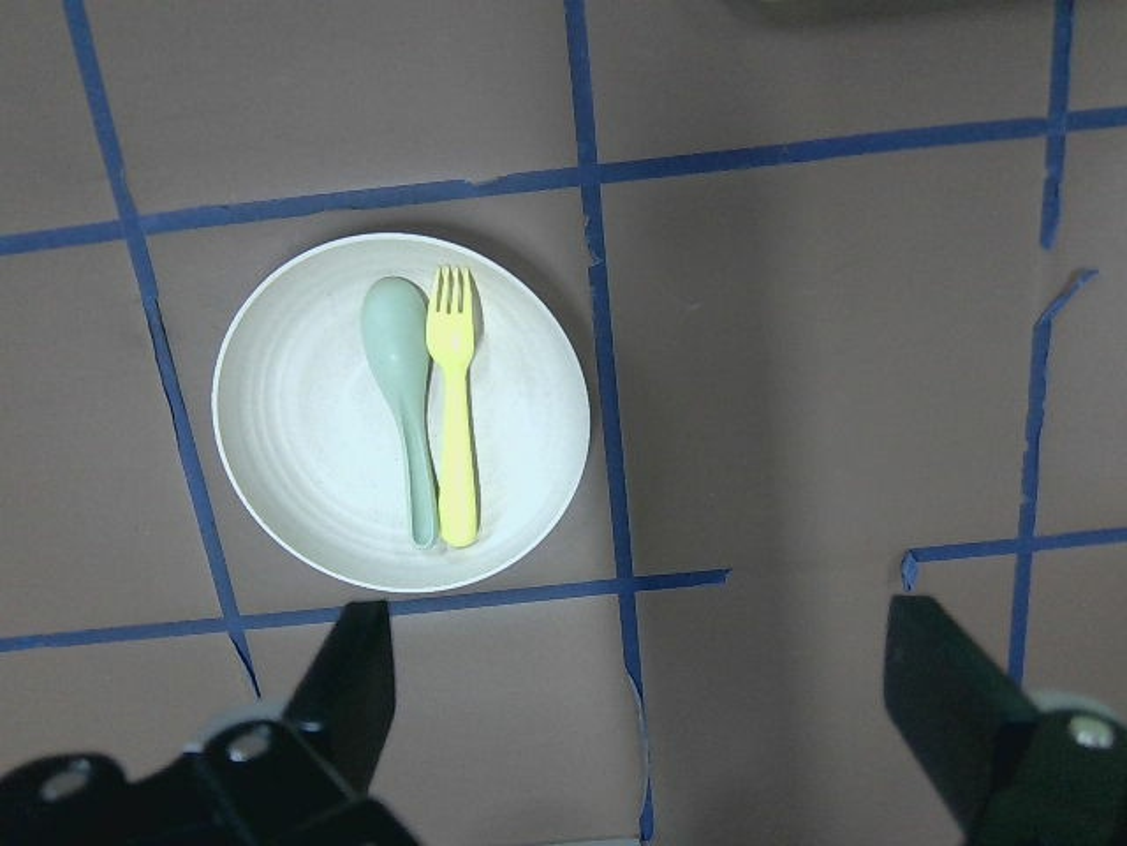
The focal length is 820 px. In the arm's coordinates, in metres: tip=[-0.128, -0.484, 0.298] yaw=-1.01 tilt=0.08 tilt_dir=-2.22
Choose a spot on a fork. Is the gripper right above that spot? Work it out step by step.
Fork: at (451, 304)
Where the gripper would land: (594, 335)
Offset right in the picture: about -0.075 m
Offset up in the picture: about 0.021 m
Picture right, in the arm's axes = (cos(yaw), sin(yaw)) = (cos(-1.01), sin(-1.01)) = (0.532, -0.847)
Picture up, in the arm's axes = (-sin(yaw), cos(yaw)) = (0.847, 0.532)
Move = offset right * picture right + offset up * picture up = -0.075 * (0.532, -0.847) + 0.021 * (0.847, 0.532) = (-0.022, 0.075) m
Target = tip + move = (-0.128, -0.484) + (-0.022, 0.075) = (-0.150, -0.409) m
Length of the move = sqrt((-0.022)^2 + 0.075^2) = 0.078 m
Lined up (within 0.02 m)? 0.078 >= 0.02, so no
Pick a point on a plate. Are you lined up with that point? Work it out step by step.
Plate: at (307, 439)
Where the gripper would land: (594, 335)
Offset right in the picture: about -0.163 m
Offset up in the picture: about -0.055 m
Picture right, in the arm's axes = (cos(yaw), sin(yaw)) = (cos(-1.01), sin(-1.01)) = (0.532, -0.847)
Picture up, in the arm's axes = (-sin(yaw), cos(yaw)) = (0.847, 0.532)
Move = offset right * picture right + offset up * picture up = -0.163 * (0.532, -0.847) + (-0.055) * (0.847, 0.532) = (-0.133, 0.109) m
Target = tip + move = (-0.128, -0.484) + (-0.133, 0.109) = (-0.261, -0.375) m
Length of the move = sqrt((-0.133)^2 + 0.109^2) = 0.172 m
Lined up (within 0.02 m)? 0.172 >= 0.02, so no
